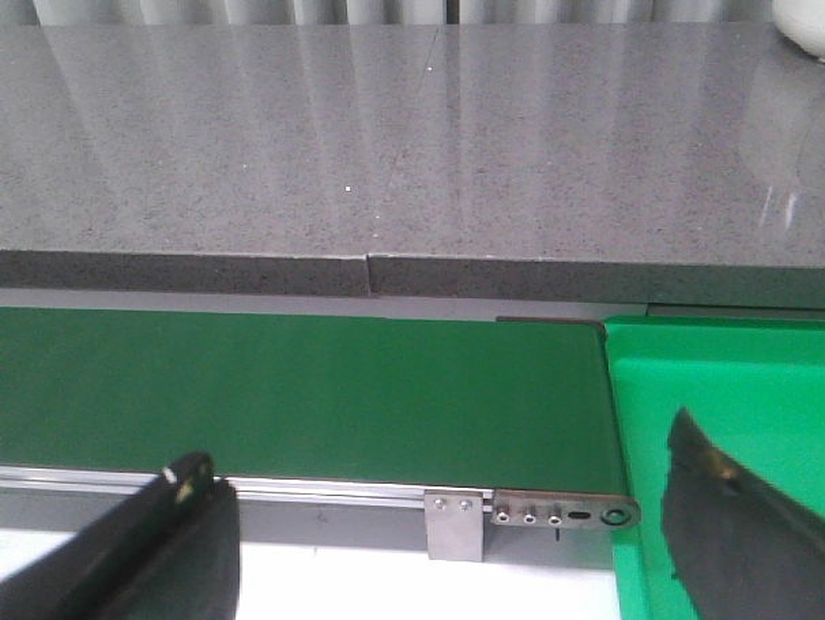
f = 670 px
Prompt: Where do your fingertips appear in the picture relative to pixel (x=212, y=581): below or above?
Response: above

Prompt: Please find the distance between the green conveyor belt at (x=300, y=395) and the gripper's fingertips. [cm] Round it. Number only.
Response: 34

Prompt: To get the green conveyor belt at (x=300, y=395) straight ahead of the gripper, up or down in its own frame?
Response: down

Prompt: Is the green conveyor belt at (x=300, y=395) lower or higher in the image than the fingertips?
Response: higher

